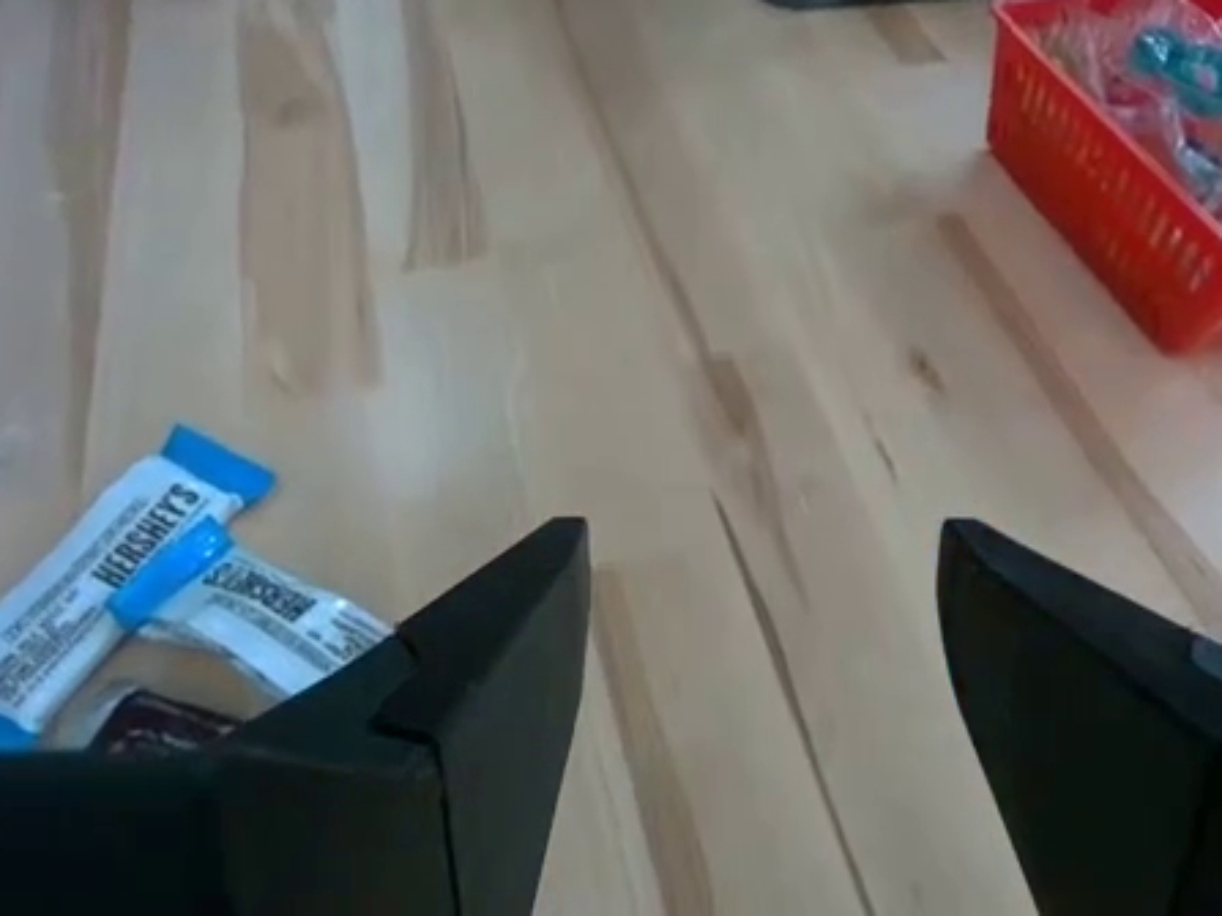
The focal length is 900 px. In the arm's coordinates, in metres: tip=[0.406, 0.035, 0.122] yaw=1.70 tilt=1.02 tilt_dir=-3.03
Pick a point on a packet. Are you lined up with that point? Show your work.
Packet: at (15, 665)
Where the gripper would land if lowered straight down: (733, 830)
Error right in the picture ≈ -0.173 m
Error up in the picture ≈ 0.030 m
Picture right, in the arm's axes = (cos(yaw), sin(yaw)) = (cos(1.70), sin(1.70)) = (-0.129, 0.992)
Picture up, in the arm's axes = (-sin(yaw), cos(yaw)) = (-0.992, -0.129)
Move = error right * picture right + error up * picture up = -0.173 * (-0.129, 0.992) + 0.030 * (-0.992, -0.129) = (-0.007, -0.175) m
Goal = tip + move = (0.406, 0.035) + (-0.007, -0.175) = (0.399, -0.140) m
Length of the move = sqrt((-0.007)^2 + (-0.175)^2) = 0.175 m
Lined up (within 0.02 m)? 0.175 >= 0.02, so no
